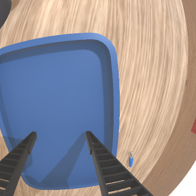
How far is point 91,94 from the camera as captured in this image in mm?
121

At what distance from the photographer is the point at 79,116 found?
12.3cm

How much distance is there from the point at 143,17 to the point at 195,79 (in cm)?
219.7

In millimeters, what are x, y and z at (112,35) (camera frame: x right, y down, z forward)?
(20, -70, 118)

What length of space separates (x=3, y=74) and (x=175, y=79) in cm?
24.0

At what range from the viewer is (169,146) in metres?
1.60

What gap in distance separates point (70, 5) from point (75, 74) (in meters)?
0.09

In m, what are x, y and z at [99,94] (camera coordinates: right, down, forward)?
(0.002, -0.004, 0.124)

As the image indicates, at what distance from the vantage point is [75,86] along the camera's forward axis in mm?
115

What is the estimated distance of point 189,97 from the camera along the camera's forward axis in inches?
59.39

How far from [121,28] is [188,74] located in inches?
76.81

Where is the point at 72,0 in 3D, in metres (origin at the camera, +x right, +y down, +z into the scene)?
(-0.021, -0.115, 0.097)

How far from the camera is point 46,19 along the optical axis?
3.70 inches

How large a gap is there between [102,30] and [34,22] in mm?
76

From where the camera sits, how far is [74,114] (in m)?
0.12

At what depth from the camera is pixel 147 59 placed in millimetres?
136

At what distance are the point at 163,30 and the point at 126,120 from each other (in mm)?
147

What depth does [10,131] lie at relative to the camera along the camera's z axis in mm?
100
